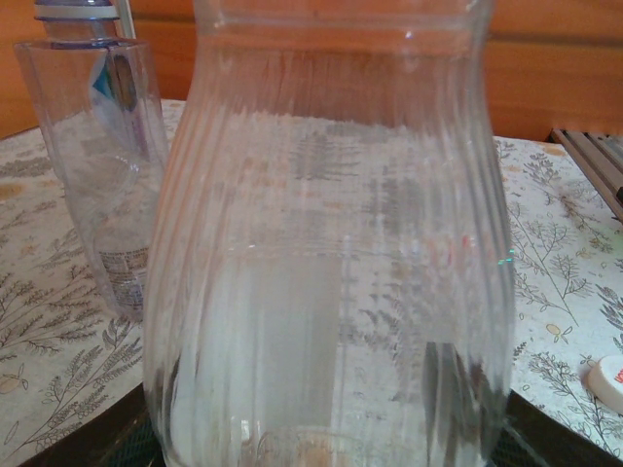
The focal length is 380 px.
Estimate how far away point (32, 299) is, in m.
0.249
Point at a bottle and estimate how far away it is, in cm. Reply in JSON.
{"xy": [90, 77], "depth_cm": 16.0}
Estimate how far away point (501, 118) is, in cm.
57.8
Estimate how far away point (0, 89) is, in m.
0.518
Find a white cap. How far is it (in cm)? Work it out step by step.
Pixel: (604, 381)
Opposite edges: (604, 357), (604, 404)
Size in pixels = 404 - 357 = 47 px
Actual size ≈ 2.5 cm
Depth = focal length · actual size / size in pixels = 380 · 2.5 / 47 = 20.2 cm
